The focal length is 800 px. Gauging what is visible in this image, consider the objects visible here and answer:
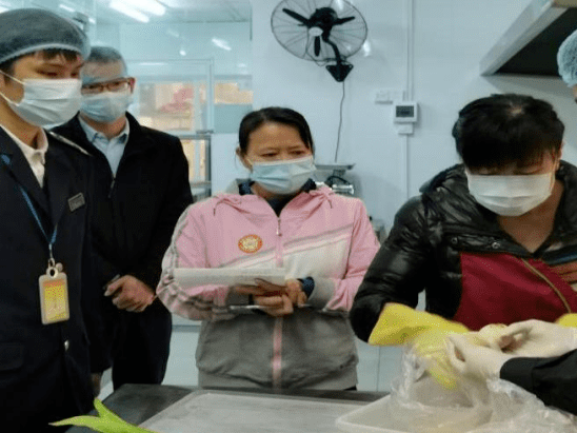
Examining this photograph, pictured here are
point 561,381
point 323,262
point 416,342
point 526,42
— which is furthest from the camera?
point 526,42

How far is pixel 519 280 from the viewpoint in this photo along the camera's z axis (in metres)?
1.65

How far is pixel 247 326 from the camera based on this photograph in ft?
6.25

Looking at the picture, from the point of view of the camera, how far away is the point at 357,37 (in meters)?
5.17

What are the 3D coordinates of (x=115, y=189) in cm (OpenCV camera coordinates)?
(-57, -9, 262)

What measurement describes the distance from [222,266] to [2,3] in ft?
7.46

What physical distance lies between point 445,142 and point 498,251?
375 cm

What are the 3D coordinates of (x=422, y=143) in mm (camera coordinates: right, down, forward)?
(906, -492, 5370)

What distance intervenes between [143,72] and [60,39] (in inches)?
273

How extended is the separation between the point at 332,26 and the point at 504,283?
11.9 ft

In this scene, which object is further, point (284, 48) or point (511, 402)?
point (284, 48)

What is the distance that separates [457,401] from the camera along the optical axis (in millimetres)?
1291

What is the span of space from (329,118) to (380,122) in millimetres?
349

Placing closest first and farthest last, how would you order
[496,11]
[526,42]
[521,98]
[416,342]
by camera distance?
[416,342] < [521,98] < [526,42] < [496,11]

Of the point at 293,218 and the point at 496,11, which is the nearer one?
the point at 293,218

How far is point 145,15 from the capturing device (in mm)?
8183

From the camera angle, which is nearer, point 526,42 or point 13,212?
point 13,212

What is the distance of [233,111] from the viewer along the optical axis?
7166 mm

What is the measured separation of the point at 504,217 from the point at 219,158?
5351 millimetres

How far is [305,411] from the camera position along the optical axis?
1423 millimetres

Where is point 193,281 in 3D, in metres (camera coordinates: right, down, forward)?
(-0.21, 0.14, 1.73)

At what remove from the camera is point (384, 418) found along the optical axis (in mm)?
1229

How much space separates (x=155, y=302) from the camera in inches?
105
